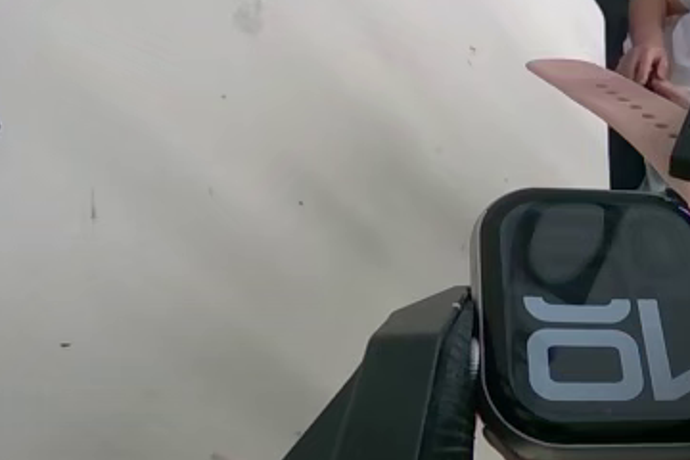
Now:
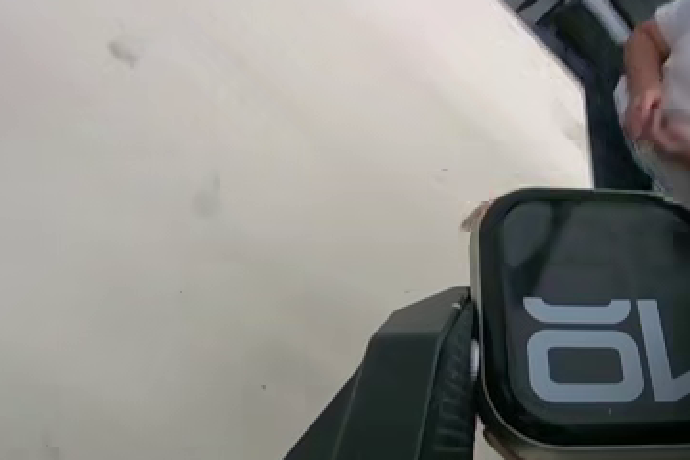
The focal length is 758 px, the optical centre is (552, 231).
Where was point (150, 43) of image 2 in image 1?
out of view
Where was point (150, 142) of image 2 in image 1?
out of view
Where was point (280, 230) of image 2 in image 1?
[317, 71]
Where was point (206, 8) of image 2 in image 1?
out of view
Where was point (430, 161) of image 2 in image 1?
[462, 44]
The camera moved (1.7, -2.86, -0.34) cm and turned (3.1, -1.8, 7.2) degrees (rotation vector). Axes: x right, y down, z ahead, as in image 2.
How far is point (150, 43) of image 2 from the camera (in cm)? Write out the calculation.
In image 1: out of view, so can't triangulate
Depth by eye ≈ 25.1 cm
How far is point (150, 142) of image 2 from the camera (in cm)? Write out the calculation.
In image 1: out of view, so can't triangulate
Depth by eye ≈ 22.8 cm
